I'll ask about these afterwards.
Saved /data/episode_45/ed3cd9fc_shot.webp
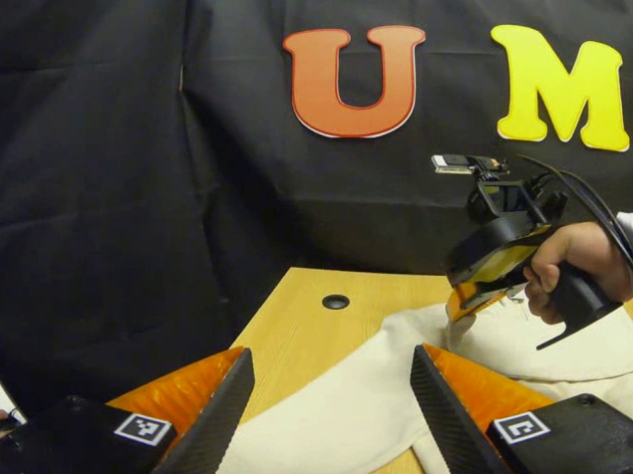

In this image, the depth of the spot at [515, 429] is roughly 6.1 centimetres.
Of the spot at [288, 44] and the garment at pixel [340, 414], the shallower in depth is the garment at pixel [340, 414].
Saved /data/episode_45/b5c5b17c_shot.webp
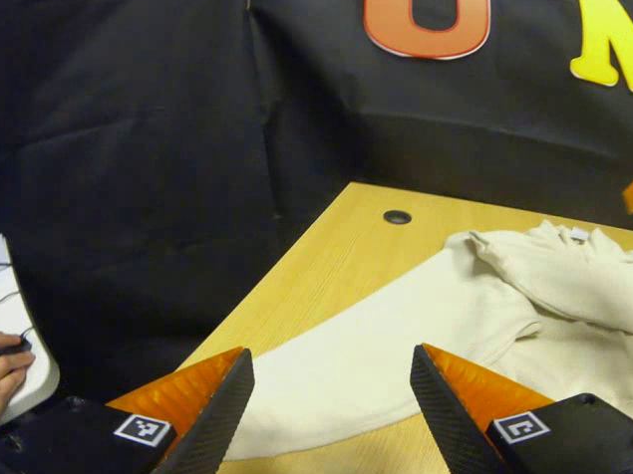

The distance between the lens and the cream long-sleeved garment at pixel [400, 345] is 30.1 centimetres.
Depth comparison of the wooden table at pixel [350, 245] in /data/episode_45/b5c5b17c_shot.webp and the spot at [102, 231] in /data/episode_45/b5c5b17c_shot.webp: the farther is the spot at [102, 231] in /data/episode_45/b5c5b17c_shot.webp.
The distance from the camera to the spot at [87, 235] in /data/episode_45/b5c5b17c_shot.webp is 59.8 centimetres.
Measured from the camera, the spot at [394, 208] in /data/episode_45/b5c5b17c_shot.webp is 61.8 centimetres away.
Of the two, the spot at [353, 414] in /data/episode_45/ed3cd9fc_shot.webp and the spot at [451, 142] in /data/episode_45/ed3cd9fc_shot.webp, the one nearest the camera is the spot at [353, 414] in /data/episode_45/ed3cd9fc_shot.webp.
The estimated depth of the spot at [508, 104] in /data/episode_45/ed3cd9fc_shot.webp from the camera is 49.4 centimetres.
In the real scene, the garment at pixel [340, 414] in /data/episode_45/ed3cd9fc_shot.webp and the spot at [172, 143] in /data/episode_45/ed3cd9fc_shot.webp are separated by 69.4 centimetres, point to point.
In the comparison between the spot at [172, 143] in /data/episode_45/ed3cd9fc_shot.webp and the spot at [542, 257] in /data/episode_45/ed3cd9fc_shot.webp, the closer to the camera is the spot at [542, 257] in /data/episode_45/ed3cd9fc_shot.webp.
